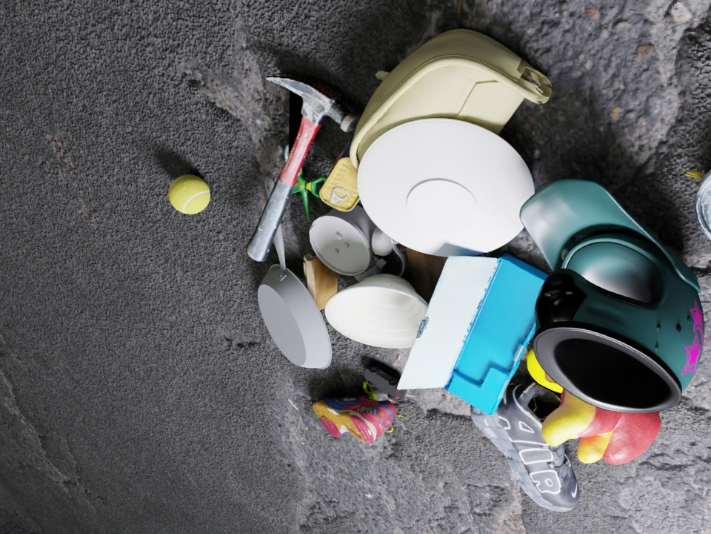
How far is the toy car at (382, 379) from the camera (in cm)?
122.4
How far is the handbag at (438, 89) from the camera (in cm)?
84.1
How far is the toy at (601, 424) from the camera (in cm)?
94.6
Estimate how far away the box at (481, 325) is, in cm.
99.3
